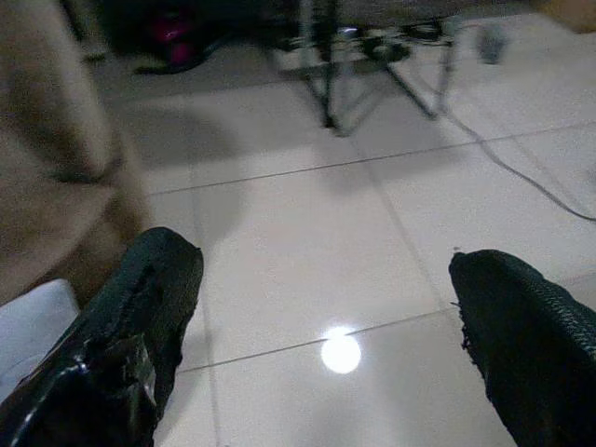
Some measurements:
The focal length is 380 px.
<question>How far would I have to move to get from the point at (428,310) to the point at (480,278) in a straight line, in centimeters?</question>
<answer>84.2 cm</answer>
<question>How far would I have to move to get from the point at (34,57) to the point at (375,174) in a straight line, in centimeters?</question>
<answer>87.9 cm</answer>
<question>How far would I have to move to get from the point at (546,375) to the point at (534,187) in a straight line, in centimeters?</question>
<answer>122.7 cm</answer>
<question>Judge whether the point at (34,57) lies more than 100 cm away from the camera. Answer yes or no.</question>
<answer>No</answer>
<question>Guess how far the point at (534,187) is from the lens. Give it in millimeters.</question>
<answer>1099 mm</answer>
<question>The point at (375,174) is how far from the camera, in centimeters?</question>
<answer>115.3 cm</answer>
